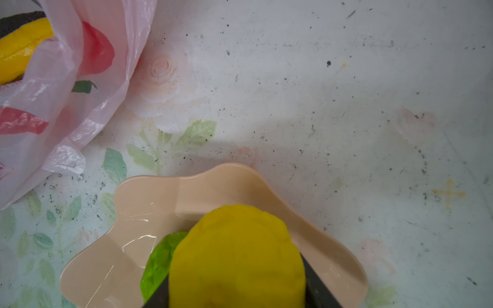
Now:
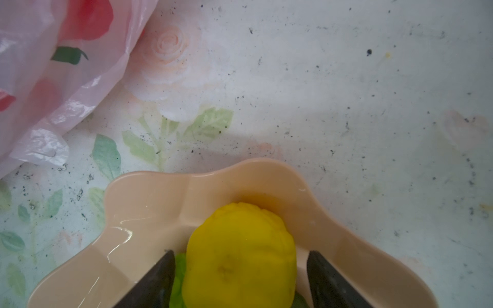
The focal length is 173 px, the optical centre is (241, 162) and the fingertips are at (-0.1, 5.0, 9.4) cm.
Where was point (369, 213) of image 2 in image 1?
[335, 203]
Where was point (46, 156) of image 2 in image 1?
[68, 167]
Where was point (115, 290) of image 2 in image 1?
[126, 274]
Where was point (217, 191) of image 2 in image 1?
[202, 189]
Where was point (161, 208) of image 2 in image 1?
[157, 204]
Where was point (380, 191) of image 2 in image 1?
[344, 183]
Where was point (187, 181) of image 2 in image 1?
[178, 183]
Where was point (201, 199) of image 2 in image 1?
[188, 196]
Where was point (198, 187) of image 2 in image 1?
[186, 187]
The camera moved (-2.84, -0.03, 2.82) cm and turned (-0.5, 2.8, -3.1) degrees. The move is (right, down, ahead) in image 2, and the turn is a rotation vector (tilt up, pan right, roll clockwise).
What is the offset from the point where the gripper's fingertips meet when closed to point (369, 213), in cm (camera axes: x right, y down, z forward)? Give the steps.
Match in image 1: (335, 203)
Lens distortion: small
Without the rotation = (335, 203) rotated by (0.5, -2.8, 3.1) degrees = (322, 205)
Disparity in x = 322 - 369 = -47 px
Pixels from centre = 322 - 241 = 81 px
Depth = (focal length * move right - pixels from centre * move ahead) / disparity = (173 * (-2.84) - 81 * 2.82) / (-47) = (-491.32 - 228.42) / (-47) = -719.74 / (-47) = 15.3 cm
Right of the camera ≈ 11.3 cm
Down from the camera ≈ 4.2 cm
From the fingertips = (right, down, depth) - fingertips = (11.3, 4.2, 15.3) - (-0.1, 5.0, 9.4) = (11.4, -0.8, 5.9) cm
Is that point where the fingertips would close? no
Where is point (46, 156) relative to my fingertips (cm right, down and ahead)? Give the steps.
Match in image 1: (68, 167)
Lens distortion: small
Without the rotation = (68, 167) rotated by (0.5, -2.8, 3.1) degrees = (50, 156)
Disparity in x = 50 - 46 = 4 px, too small to triangulate
Depth ≈ 14.1 cm
Right of the camera = (x - centre x) * depth / focal length = (46 - 241) * 14.1 / 173 = -15.9 cm
Down from the camera = (y - centre y) * depth / focal length = (156 - 162) * 14.1 / 173 = -0.5 cm
From the fingertips = (right, down, depth) - fingertips = (-15.9, -0.5, 14.1) - (-0.1, 5.0, 9.4) = (-15.8, -5.5, 4.7) cm
Is that point where the fingertips would close? no
